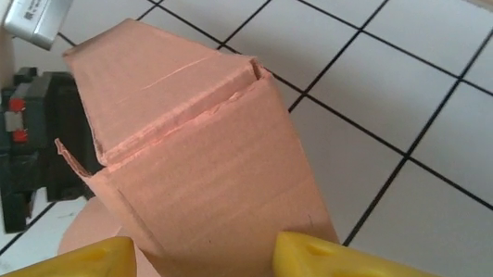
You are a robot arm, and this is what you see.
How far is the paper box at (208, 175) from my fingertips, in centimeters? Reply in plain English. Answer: 2.6 centimetres, roughly.
